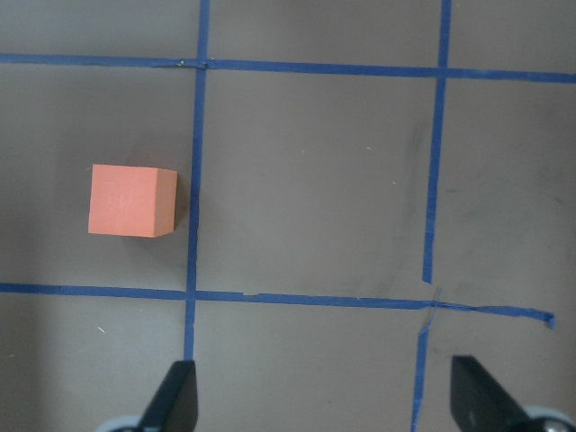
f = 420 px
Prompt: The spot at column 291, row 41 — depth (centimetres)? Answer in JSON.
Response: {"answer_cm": 41.8}

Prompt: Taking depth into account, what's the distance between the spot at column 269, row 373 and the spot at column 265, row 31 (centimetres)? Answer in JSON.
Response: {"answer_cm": 35.4}

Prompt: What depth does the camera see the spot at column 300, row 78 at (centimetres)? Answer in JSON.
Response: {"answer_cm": 42.1}

